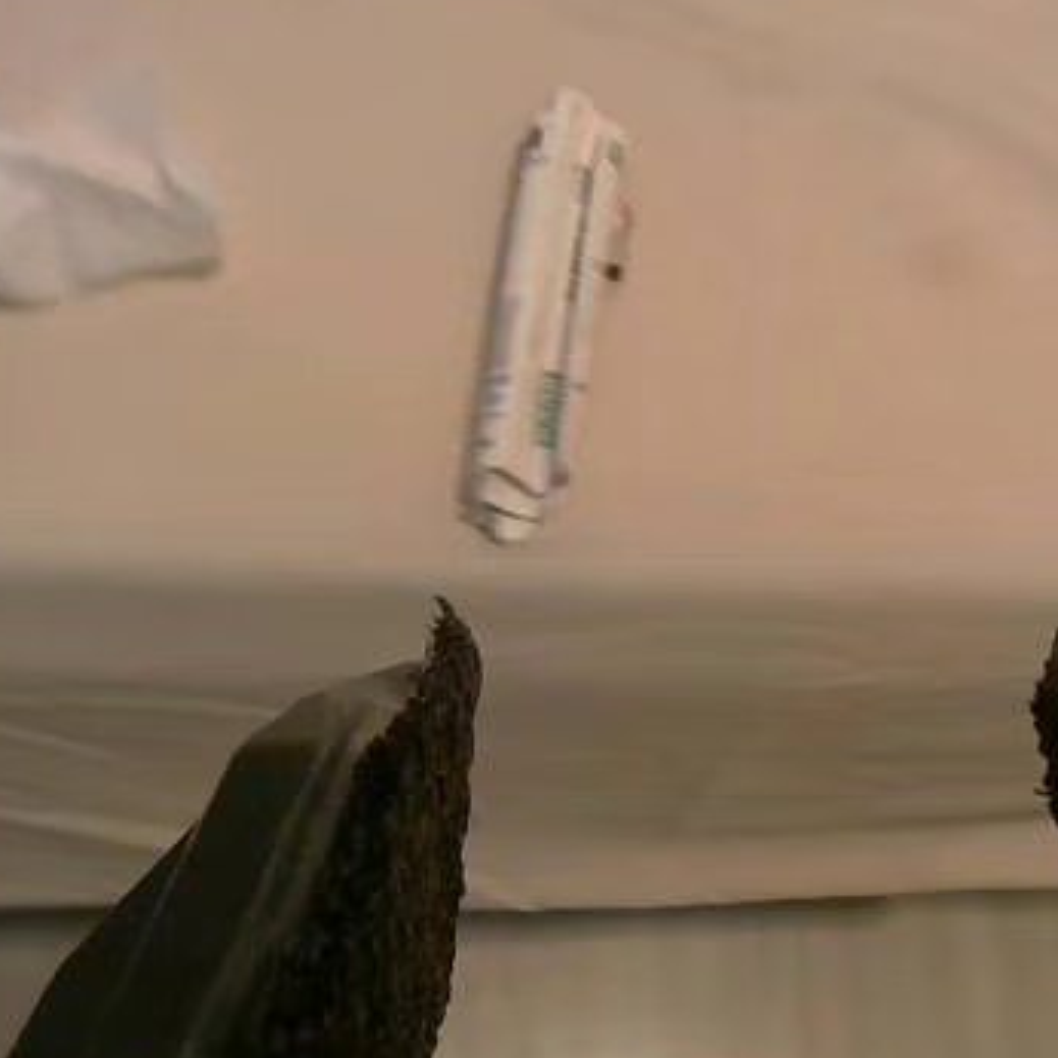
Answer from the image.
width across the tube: 3 centimetres
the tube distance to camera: 36 centimetres
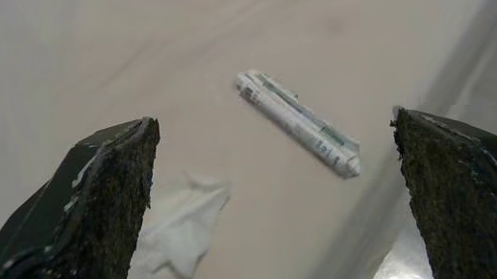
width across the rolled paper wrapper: 3 centimetres
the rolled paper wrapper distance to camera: 38 centimetres
